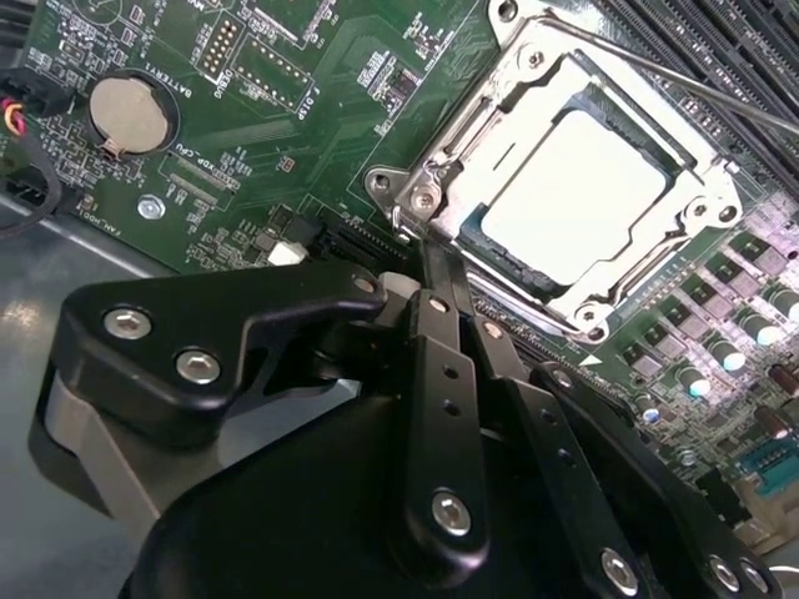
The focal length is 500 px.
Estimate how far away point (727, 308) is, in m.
0.17
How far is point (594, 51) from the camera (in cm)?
13.0
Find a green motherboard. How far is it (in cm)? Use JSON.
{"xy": [289, 100], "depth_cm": 13.8}
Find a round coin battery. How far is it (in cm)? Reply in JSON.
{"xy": [129, 112], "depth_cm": 13.2}
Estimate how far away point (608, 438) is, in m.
0.10
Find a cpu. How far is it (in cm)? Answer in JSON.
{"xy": [569, 200], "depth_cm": 14.5}
